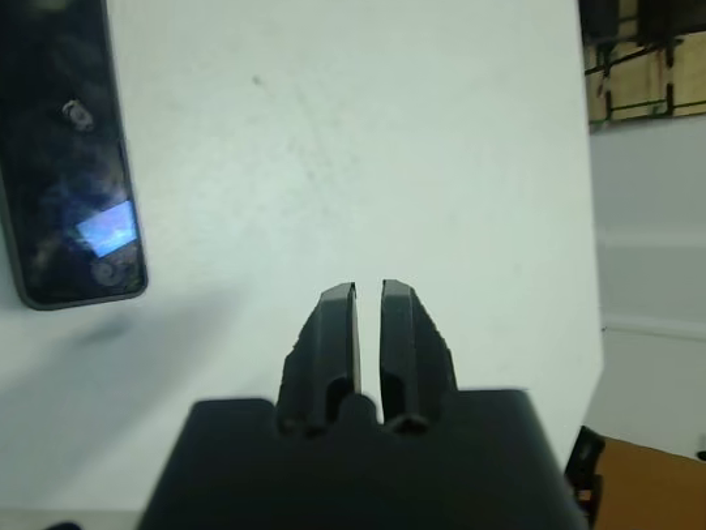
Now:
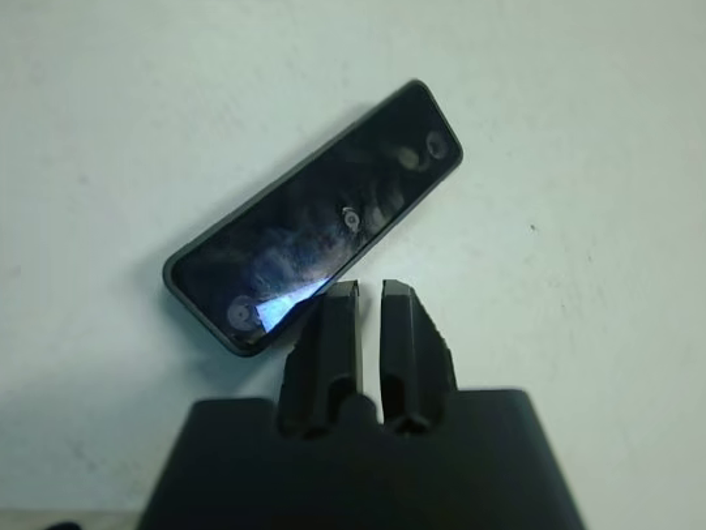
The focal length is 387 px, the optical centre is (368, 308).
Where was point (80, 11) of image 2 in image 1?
out of view
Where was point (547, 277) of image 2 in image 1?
[286, 141]
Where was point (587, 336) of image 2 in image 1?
[343, 205]
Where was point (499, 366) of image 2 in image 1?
[235, 240]
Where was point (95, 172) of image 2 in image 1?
out of view
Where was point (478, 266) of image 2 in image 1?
[185, 125]
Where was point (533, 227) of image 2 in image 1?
[258, 80]
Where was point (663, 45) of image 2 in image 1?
out of view
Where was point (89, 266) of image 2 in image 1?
out of view
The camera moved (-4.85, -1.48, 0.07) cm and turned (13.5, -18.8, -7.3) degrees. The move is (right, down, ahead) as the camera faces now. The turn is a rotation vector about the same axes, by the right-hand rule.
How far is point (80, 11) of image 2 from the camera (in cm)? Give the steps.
Same point in image 1: out of view, so can't triangulate
Estimated depth: about 8.6 cm
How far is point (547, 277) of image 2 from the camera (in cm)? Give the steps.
Same point in image 1: (286, 141)
Lens distortion: small
Without the rotation = (286, 141) rotated by (-13.5, 18.8, 7.3) degrees = (431, 242)
Shift in x = 431 - 547 = -116 px
Pixels from centre = 431 - 368 = 63 px
Depth = (focal length * move right - pixels from centre * move ahead) / shift = (387 * (-4.85) - 63 * 0.07) / (-116) = (-1876.95 - 4.41) / (-116) = -1881.36 / (-116) = 16.2 cm
